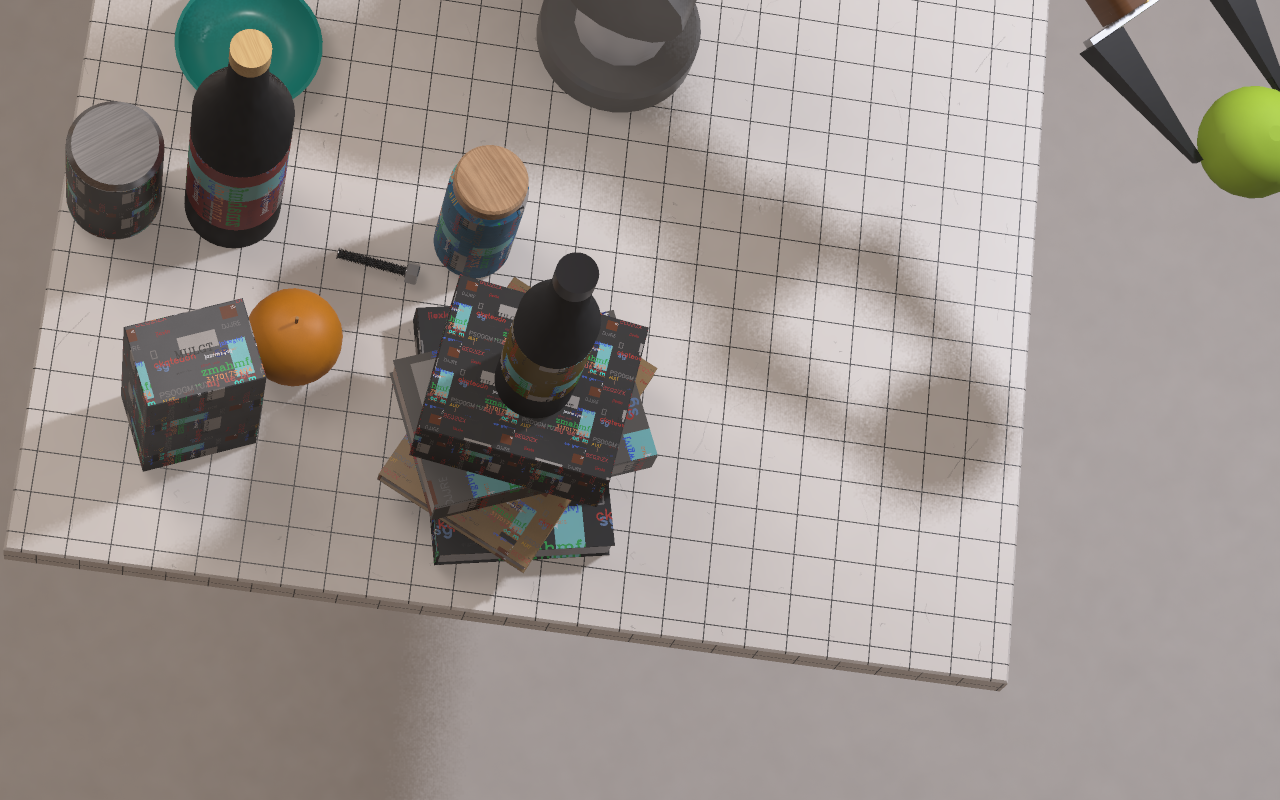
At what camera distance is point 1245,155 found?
8.098 ft

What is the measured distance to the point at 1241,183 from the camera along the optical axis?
97.73 inches

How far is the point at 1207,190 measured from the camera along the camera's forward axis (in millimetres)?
3799

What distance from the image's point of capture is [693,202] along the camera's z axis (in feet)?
9.01

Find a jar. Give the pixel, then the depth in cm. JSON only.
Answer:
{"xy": [481, 211], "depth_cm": 256.5}

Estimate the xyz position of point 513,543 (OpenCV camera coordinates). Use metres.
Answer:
(-0.096, 0.109, 2.588)

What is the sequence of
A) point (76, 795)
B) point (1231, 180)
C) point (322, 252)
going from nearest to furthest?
point (1231, 180) < point (322, 252) < point (76, 795)

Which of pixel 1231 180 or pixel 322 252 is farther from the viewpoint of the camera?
pixel 322 252

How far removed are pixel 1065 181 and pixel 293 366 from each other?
4.629ft

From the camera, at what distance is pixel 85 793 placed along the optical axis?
11.134ft

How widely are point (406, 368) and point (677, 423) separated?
0.769ft

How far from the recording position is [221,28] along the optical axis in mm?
2726

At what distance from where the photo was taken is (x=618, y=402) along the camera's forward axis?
2531 mm

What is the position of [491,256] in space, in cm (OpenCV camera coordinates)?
(-11.6, -11.2, 264.9)

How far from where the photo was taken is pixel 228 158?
8.203 ft

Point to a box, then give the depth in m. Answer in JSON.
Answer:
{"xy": [192, 384], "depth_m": 2.465}

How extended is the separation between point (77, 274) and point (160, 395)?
230 mm

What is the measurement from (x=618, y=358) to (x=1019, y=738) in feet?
3.84

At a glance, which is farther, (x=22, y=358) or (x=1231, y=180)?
(x=22, y=358)
